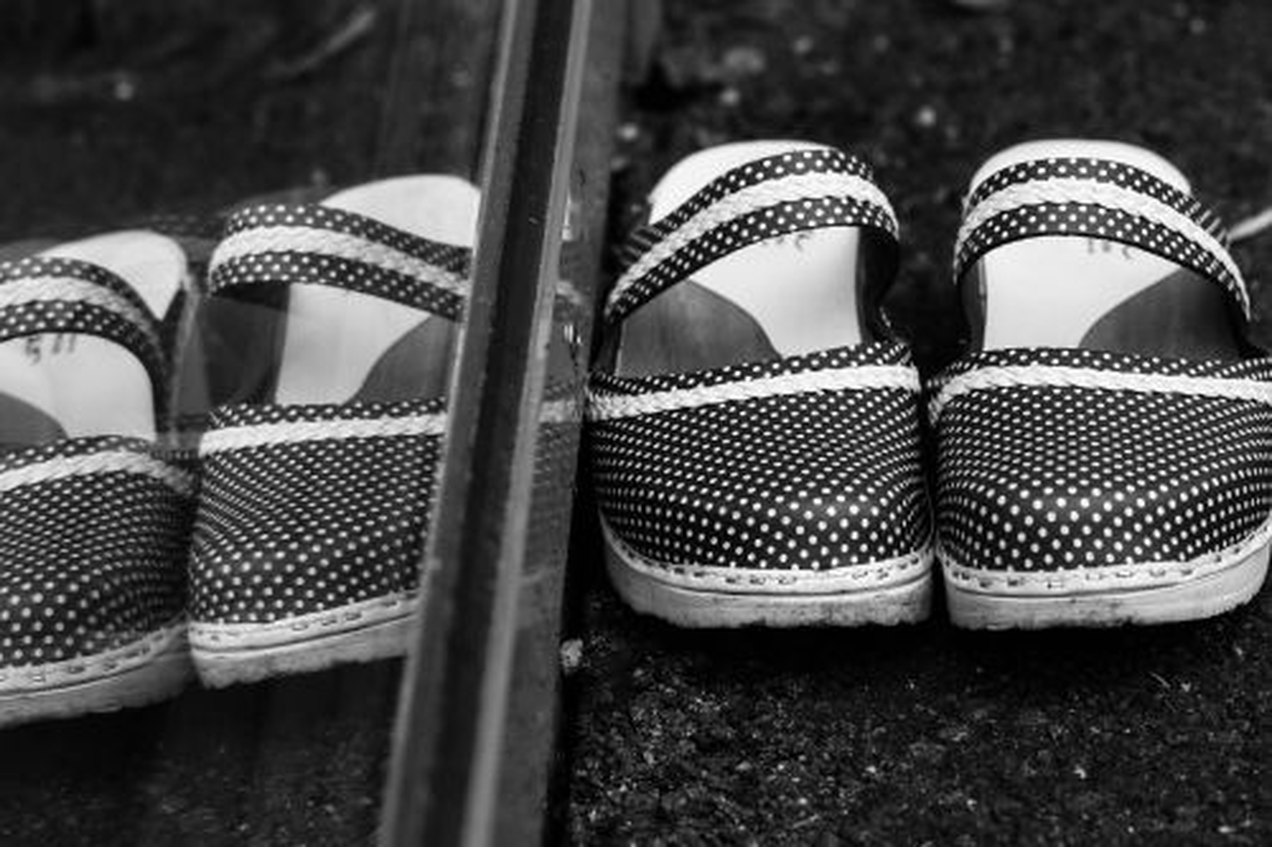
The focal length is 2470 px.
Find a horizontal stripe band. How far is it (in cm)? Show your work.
Position in the image: (756, 390)
Edges: (588, 408), (917, 375)
Apparent size = sqrt((917 - 588)^2 + (408 - 375)^2) = 331 px
Real size: about 10.4 cm
Depth = focal length * real size / apparent size = 2470 * 10.4 / 331 = 77.6 cm
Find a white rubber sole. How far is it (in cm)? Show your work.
Position in the image: (772, 591)
Edges: (614, 586), (929, 599)
Apparent size = sqrt((929 - 614)^2 + (599 - 586)^2) = 315 px
Real size: about 9.5 cm
Depth = focal length * real size / apparent size = 2470 * 9.5 / 315 = 74.5 cm
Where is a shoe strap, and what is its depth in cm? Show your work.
Position in the image: (749, 220)
Edges: (606, 301), (871, 174)
Apparent size = sqrt((871 - 606)^2 + (301 - 174)^2) = 294 px
Real size: about 9.6 cm
Depth = focal length * real size / apparent size = 2470 * 9.6 / 294 = 80.7 cm
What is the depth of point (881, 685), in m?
0.766
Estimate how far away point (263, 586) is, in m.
0.723
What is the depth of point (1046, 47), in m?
1.045
